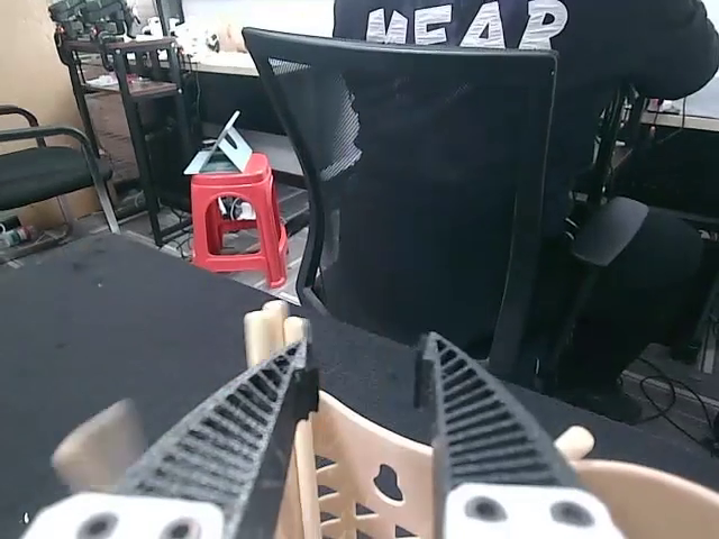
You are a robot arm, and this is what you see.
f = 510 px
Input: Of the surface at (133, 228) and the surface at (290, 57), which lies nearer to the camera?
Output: surface at (290, 57)
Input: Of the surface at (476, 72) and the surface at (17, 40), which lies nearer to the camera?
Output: surface at (476, 72)
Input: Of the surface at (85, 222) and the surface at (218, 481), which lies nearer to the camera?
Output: surface at (218, 481)
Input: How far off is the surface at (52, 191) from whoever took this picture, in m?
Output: 1.28
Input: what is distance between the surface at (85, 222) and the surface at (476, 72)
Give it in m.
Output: 1.45
